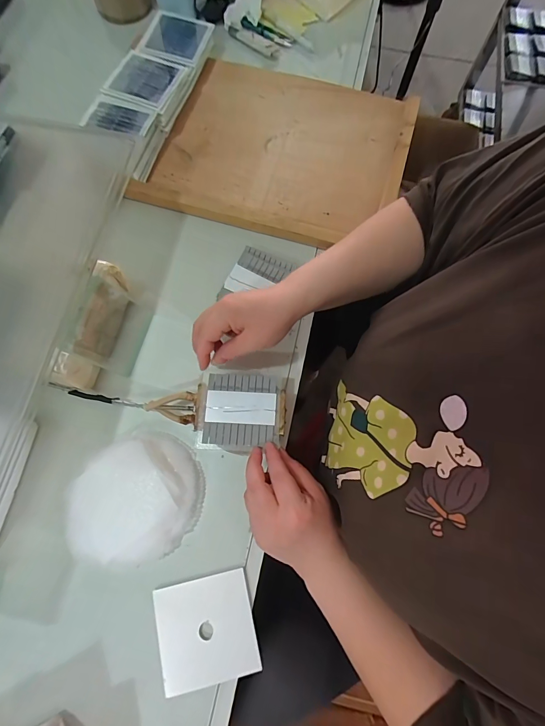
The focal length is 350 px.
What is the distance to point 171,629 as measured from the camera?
36.6 cm

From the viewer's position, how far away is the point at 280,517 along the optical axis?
1.070 ft

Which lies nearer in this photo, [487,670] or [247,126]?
[487,670]

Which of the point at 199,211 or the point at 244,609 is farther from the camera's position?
the point at 199,211

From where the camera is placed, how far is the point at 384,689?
12.22 inches

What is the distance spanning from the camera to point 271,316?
34.9 centimetres

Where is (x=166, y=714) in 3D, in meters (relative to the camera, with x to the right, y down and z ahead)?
(-0.105, 0.349, 0.345)

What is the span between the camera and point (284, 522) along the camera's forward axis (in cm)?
32.5

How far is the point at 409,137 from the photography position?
52.2 centimetres

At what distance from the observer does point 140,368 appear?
447 mm

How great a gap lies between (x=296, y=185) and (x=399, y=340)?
0.343 metres

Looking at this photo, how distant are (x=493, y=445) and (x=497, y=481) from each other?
0.071 ft

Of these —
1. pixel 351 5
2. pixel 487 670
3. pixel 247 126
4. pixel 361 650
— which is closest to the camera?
pixel 487 670

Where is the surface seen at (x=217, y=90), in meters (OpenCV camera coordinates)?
(-0.093, -0.463, 0.590)

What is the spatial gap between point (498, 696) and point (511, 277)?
251mm

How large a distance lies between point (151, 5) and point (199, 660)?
995 millimetres

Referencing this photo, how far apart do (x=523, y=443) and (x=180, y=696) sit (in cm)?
40.2

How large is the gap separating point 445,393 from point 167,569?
34.1cm

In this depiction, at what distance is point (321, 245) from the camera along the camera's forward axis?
0.486 m

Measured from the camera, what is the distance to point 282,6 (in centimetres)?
64.1

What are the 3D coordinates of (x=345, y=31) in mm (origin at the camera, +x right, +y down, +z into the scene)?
(156, -714, 747)

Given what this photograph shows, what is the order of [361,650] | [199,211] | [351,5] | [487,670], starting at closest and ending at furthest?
[487,670] < [361,650] < [199,211] < [351,5]

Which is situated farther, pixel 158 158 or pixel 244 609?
pixel 158 158
